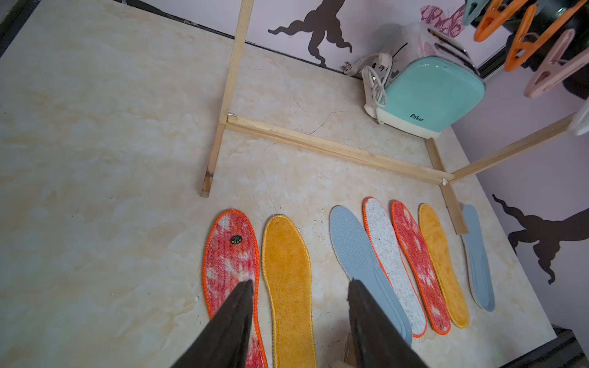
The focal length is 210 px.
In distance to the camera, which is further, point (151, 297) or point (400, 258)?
point (400, 258)

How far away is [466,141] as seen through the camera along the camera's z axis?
31.22 inches

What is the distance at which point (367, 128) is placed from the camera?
22.14 inches

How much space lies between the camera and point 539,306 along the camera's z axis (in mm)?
523

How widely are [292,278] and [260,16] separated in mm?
560

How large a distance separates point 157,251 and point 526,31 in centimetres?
54.9

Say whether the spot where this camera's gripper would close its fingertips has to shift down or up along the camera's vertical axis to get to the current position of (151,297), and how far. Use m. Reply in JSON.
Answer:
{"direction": "down", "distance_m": 0.090}

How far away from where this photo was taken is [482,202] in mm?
627

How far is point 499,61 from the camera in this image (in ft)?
2.286

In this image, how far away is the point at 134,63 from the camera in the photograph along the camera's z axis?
37.5cm

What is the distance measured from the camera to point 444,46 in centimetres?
49.4

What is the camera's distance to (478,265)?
493 mm

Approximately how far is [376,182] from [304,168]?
0.186 metres

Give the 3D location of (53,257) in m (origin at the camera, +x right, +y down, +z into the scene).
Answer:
(-0.279, 0.087, 0.235)

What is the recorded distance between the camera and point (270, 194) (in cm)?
37.1

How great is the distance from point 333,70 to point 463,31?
1.324ft

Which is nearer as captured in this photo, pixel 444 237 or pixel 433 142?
pixel 444 237

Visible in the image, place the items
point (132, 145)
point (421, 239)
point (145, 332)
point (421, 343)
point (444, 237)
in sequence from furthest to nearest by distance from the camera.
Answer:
point (444, 237) > point (421, 239) > point (421, 343) > point (132, 145) > point (145, 332)

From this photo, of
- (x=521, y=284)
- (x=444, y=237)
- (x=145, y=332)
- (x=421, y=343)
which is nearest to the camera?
(x=145, y=332)

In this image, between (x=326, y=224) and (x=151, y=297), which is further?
(x=326, y=224)

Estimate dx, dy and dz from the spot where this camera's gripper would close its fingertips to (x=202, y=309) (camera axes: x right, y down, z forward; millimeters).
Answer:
(-123, 113, 172)

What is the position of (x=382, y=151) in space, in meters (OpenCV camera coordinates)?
(0.226, -0.062, 0.544)

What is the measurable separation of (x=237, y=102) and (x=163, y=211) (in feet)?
0.794

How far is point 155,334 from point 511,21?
22.72 inches

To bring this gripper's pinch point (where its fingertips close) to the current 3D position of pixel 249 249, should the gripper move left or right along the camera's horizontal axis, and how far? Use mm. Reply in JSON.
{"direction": "left", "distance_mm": 73}

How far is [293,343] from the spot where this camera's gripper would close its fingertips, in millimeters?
255

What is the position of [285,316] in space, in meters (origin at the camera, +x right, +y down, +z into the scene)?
(-0.017, 0.190, 0.296)
